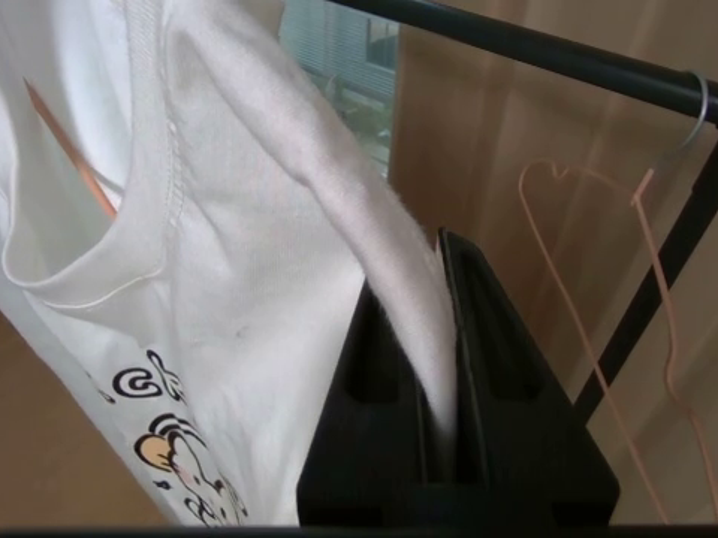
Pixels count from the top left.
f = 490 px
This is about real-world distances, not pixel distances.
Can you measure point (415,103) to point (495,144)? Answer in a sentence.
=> From point (415,103) to point (495,144) it is 0.137 m.
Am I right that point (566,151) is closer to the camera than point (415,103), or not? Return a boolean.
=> True
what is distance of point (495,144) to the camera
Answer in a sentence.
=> Point (495,144) appears at a camera distance of 0.608 m.
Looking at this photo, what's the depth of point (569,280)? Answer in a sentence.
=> Looking through the camera, point (569,280) is about 0.663 m away.
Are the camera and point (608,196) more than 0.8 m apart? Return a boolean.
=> False
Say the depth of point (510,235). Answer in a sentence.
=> The camera sees point (510,235) at a depth of 0.670 m.
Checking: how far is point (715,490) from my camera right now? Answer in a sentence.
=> The range from the camera to point (715,490) is 0.619 m.
